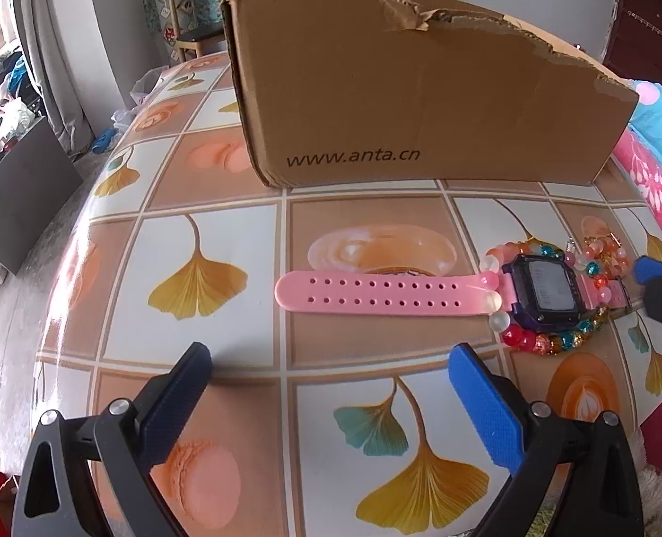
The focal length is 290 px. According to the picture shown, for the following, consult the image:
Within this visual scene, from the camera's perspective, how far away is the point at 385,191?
168 mm

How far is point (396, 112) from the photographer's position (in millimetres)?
133

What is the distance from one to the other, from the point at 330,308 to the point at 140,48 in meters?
1.779

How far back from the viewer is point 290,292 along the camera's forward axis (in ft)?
0.434

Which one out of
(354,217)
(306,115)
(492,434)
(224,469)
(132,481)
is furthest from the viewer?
(354,217)

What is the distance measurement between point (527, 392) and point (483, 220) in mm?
99

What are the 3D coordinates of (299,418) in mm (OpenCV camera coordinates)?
(-12, 59, 103)

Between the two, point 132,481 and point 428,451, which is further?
point 428,451

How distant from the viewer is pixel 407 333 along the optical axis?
0.124m

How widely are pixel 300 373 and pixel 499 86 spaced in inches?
6.88

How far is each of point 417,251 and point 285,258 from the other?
6.7 cm

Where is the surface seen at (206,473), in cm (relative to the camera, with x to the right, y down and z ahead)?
(-4.9, 8.3, 8.8)

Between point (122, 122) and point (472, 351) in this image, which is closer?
point (472, 351)

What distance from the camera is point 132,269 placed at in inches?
5.43

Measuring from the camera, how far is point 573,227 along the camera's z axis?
6.10 inches

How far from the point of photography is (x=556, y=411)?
98 mm

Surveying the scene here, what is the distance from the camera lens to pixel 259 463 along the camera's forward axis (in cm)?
9.2
